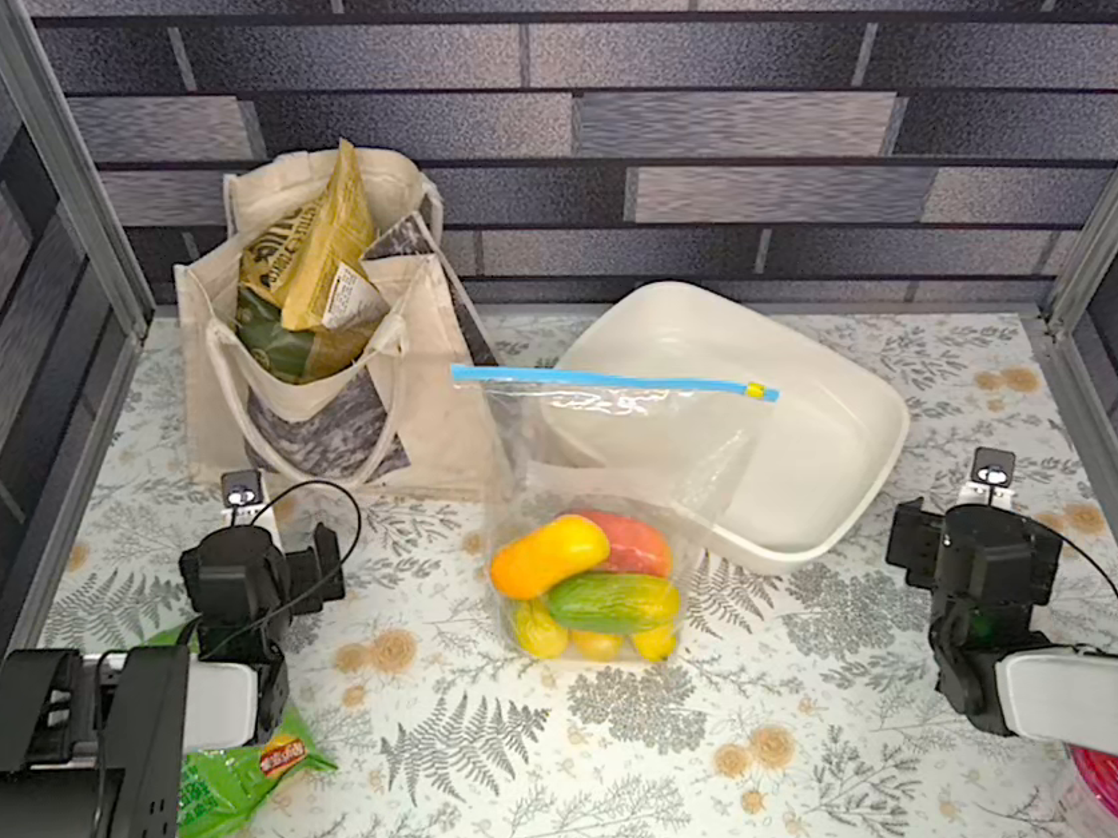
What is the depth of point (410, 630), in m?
0.965
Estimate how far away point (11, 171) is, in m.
0.996
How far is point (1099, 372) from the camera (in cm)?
121.2
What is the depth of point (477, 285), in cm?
125.6
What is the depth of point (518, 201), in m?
1.153
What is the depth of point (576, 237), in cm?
119.5
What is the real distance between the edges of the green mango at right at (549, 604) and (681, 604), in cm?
11.9
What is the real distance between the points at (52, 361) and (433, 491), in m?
0.450
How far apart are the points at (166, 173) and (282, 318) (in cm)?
34.1
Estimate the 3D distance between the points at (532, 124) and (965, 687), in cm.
71.2
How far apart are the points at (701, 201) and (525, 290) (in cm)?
25.4
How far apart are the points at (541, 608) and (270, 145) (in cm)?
60.3
